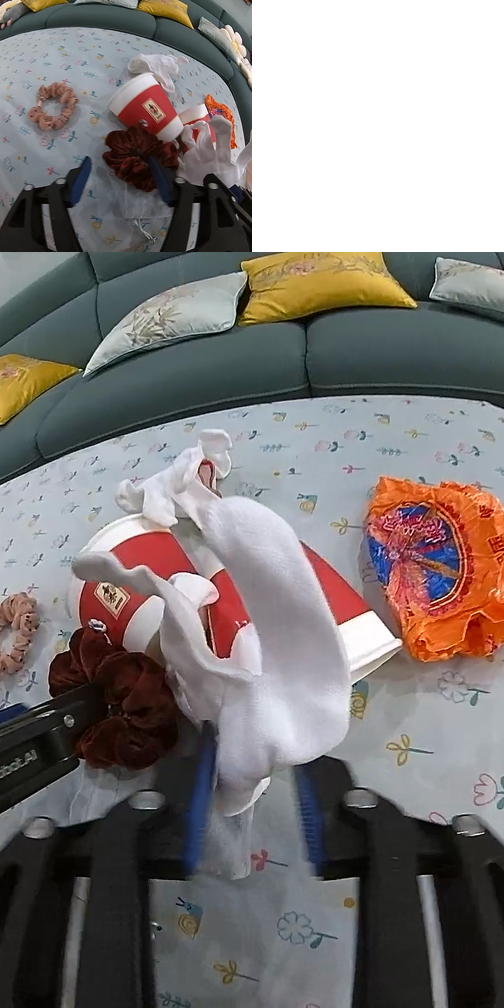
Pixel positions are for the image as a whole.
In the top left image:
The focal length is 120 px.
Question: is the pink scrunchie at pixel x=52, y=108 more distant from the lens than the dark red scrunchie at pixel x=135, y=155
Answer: yes

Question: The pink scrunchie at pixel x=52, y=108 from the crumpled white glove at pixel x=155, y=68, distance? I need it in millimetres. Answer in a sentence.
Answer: It's about 168 millimetres.

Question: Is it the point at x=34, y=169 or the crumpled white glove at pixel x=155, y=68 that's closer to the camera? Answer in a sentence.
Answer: That would be the point at x=34, y=169.

